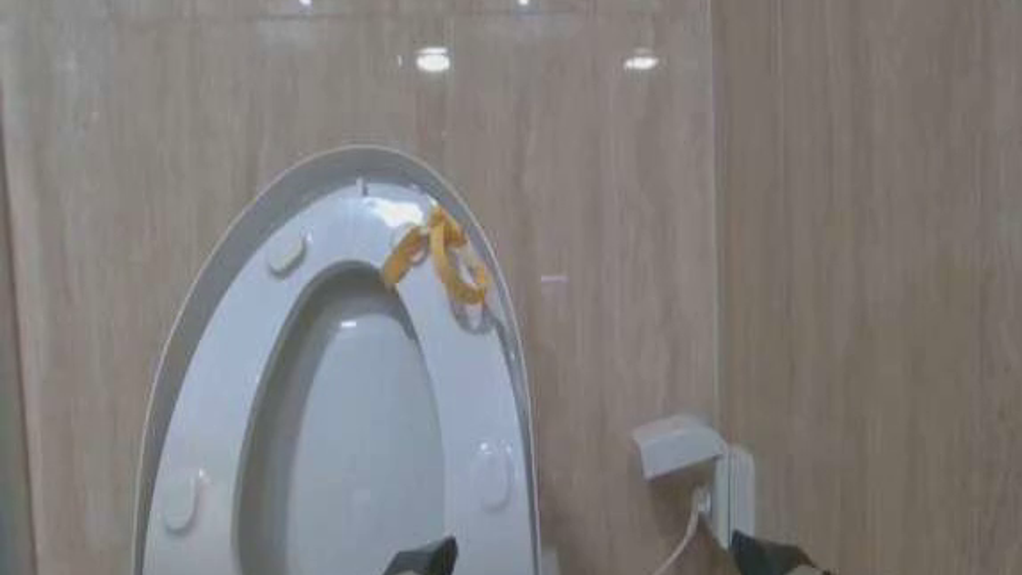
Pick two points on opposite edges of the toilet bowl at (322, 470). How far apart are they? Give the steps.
True size ≈ 38.0 cm
Endpoints: (139, 470), (533, 470)
Apparent size = 533 - 139 = 394 px
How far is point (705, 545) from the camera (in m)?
0.920
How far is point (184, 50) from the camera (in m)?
0.837
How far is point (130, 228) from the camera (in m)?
0.863
